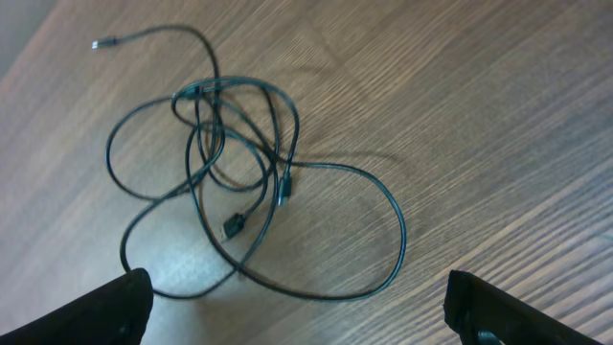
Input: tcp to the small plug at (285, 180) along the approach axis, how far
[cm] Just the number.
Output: 16
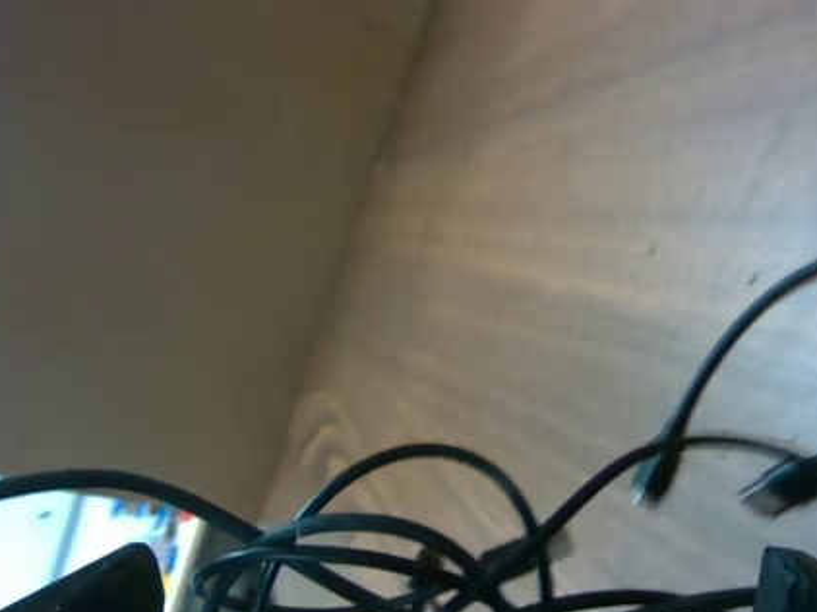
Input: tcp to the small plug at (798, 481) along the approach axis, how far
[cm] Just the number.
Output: 11
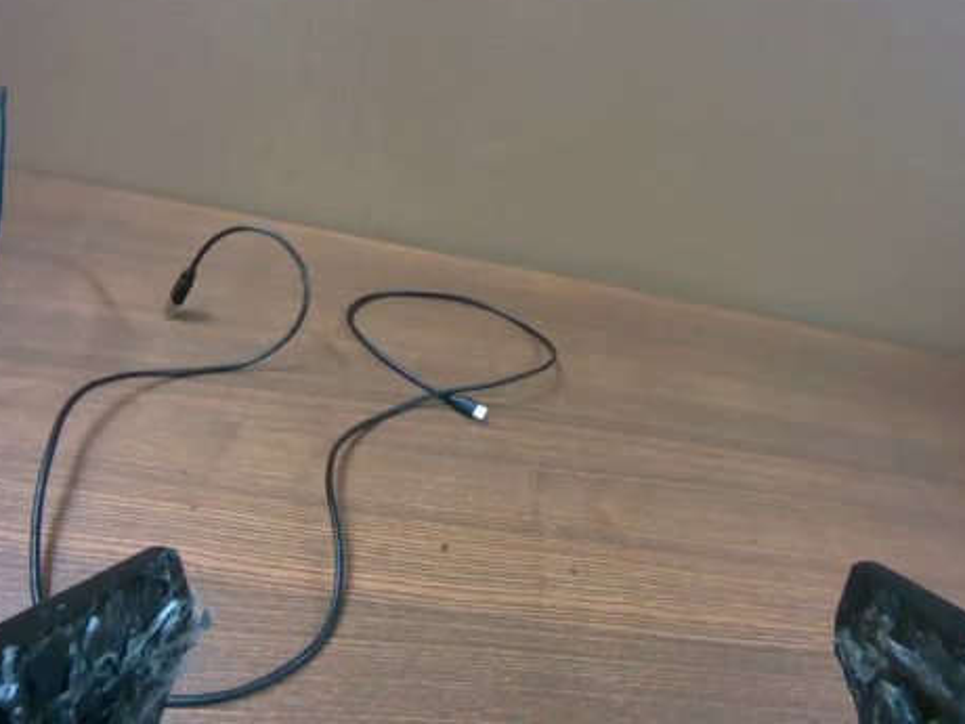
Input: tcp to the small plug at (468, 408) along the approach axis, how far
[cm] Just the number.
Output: 29
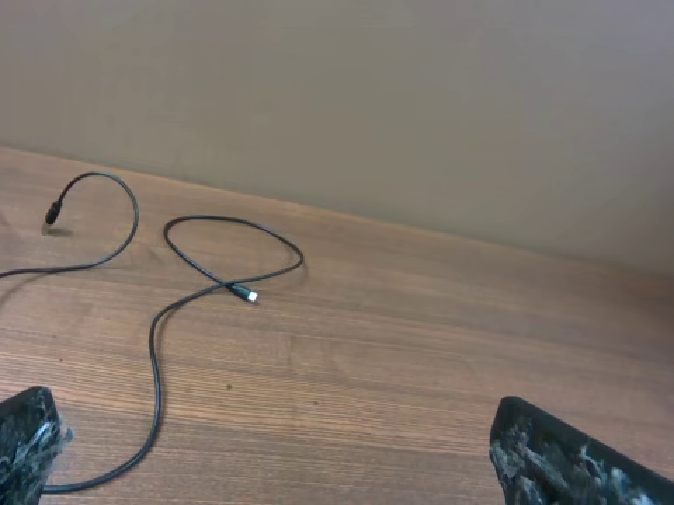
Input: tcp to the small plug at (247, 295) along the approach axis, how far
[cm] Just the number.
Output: 29
